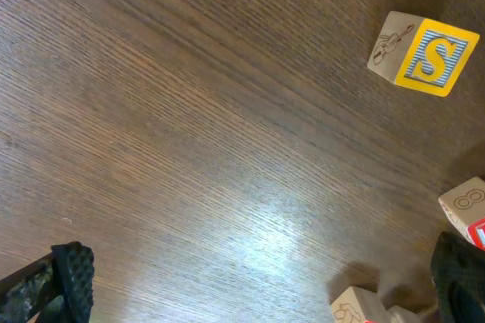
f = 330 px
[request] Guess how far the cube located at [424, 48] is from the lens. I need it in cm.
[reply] The depth is 14 centimeters.
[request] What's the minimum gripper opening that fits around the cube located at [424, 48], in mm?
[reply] Probably around 41 millimeters.
